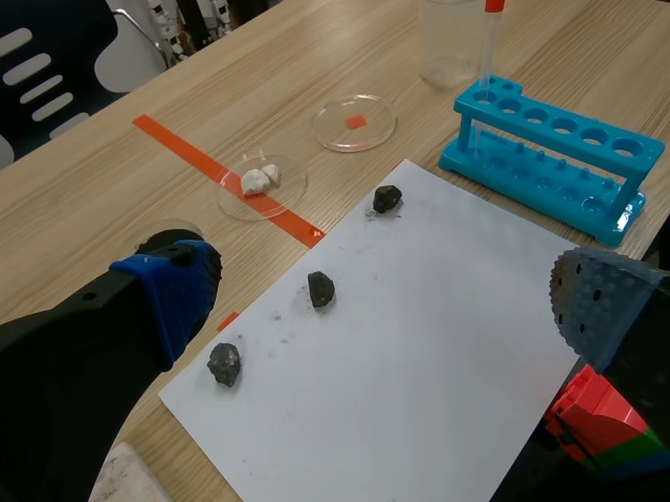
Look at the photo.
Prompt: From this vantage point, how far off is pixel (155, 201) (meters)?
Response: 0.417

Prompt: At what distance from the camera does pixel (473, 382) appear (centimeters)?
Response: 27.5

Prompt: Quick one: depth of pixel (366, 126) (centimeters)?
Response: 44.4

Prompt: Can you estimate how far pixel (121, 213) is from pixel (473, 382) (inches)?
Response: 14.2

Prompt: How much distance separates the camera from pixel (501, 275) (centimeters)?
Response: 31.9

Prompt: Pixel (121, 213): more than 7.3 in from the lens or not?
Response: yep

